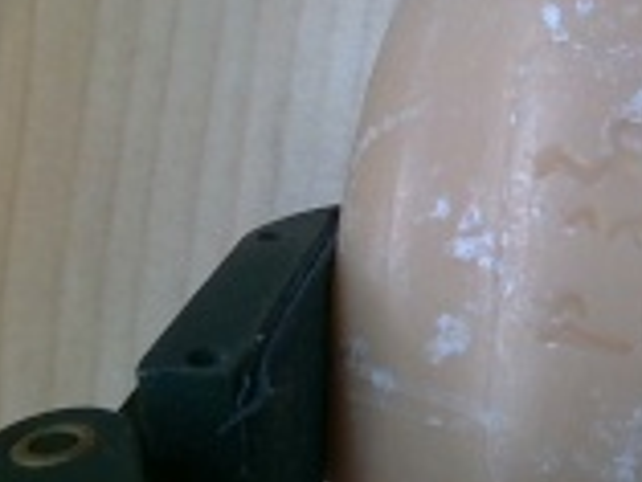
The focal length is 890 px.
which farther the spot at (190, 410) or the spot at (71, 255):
The spot at (71, 255)
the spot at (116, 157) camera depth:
6.1in
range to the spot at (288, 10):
6.0in
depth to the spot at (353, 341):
3.3in
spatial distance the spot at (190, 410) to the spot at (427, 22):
1.7in
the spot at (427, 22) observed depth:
3.4in
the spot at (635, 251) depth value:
2.8in
